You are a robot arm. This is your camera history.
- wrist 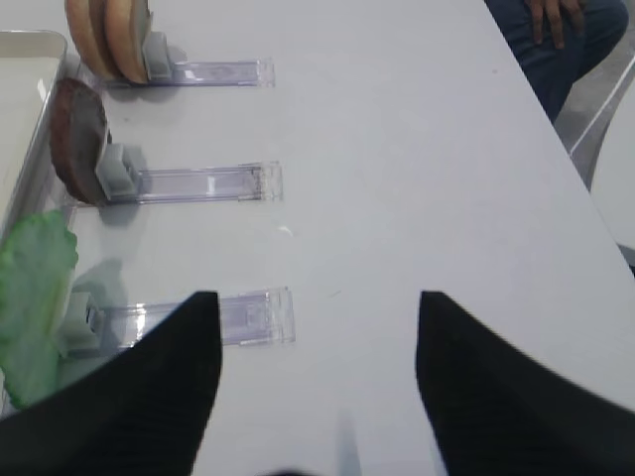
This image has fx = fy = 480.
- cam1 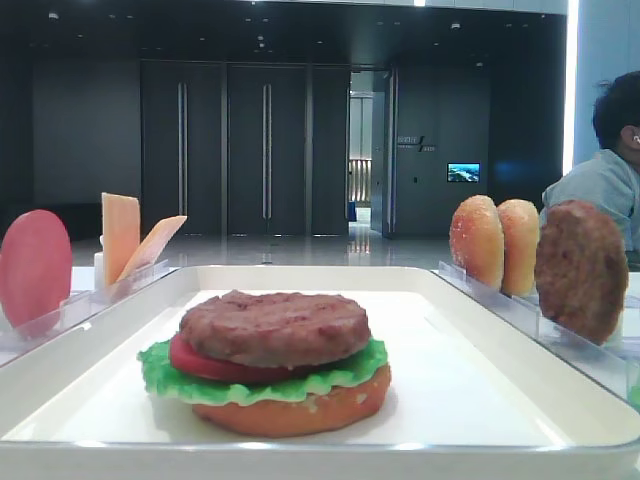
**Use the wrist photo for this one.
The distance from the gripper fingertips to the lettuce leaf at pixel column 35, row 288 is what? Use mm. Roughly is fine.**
210

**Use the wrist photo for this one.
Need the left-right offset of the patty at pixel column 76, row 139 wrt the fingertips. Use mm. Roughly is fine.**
162 left

